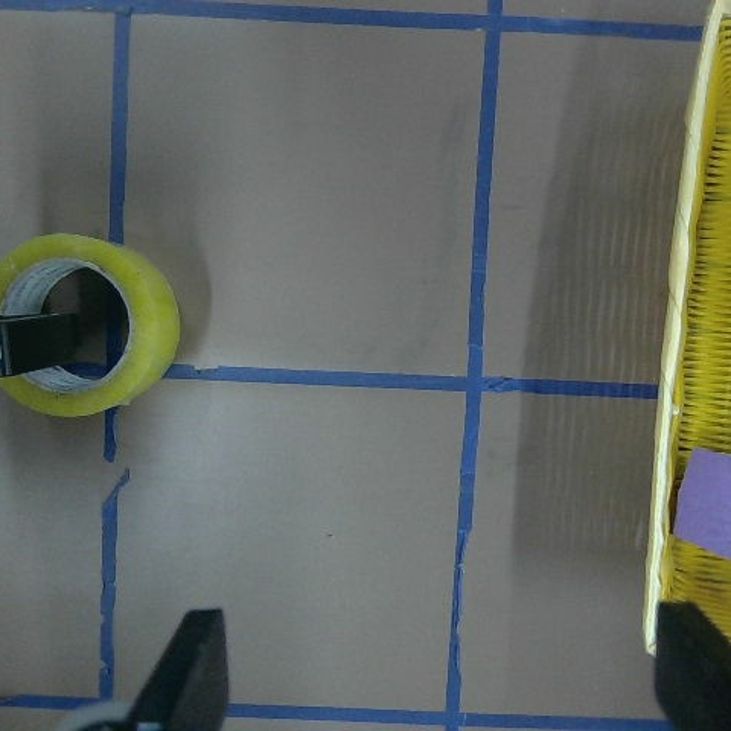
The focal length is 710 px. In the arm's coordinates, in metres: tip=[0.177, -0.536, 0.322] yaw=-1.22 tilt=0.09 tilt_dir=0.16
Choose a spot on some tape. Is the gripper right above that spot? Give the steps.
Tape: at (17, 288)
Going straight down, the gripper lands at: (398, 446)
Offset right in the picture ≈ -0.230 m
Offset up in the picture ≈ 0.109 m
Picture right, in the arm's axes = (cos(yaw), sin(yaw)) = (cos(-1.22), sin(-1.22)) = (0.344, -0.939)
Picture up, in the arm's axes = (-sin(yaw), cos(yaw)) = (0.939, 0.344)
Move = offset right * picture right + offset up * picture up = -0.230 * (0.344, -0.939) + 0.109 * (0.939, 0.344) = (0.023, 0.253) m
Target = tip + move = (0.177, -0.536) + (0.023, 0.253) = (0.200, -0.283) m
Distance to move = sqrt(0.023^2 + 0.253^2) = 0.254 m
Lined up (within 0.02 m)? 0.254 >= 0.02, so no
